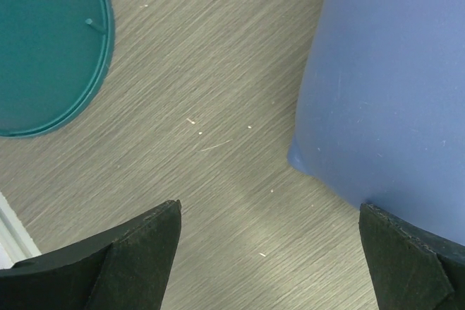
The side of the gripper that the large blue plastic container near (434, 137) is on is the right.
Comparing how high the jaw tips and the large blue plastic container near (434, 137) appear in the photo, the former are lower.
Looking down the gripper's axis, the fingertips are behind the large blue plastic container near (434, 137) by 0.01 metres.
